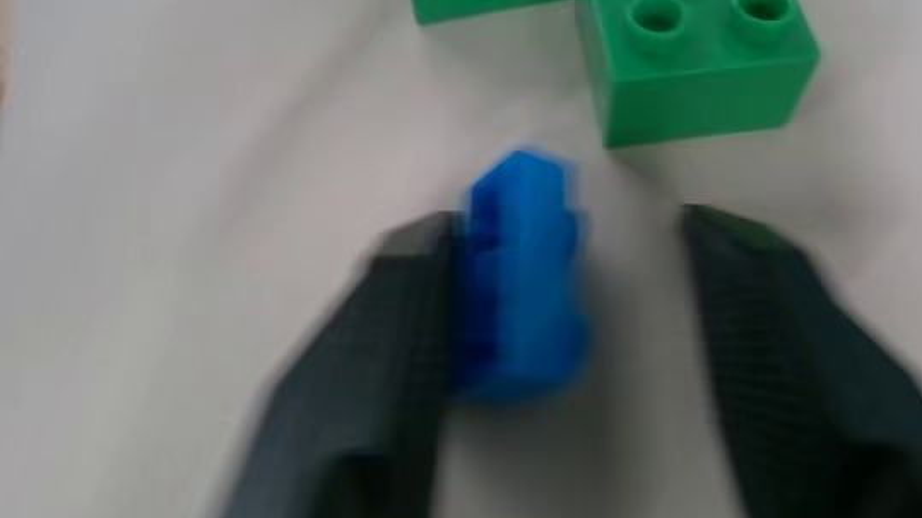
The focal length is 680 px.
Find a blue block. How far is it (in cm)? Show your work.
Location: (522, 332)
Opposite edges: (520, 398), (532, 154)
Apparent size = sqrt((532 - 520)**2 + (398 - 154)**2) = 244 px
True size ~ 3.2 cm
Depth = focal length * true size / apparent size = 680 * 3.2 / 244 = 8.9 cm
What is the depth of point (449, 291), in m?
0.084
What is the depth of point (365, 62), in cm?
13.0
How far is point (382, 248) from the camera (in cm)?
8.2
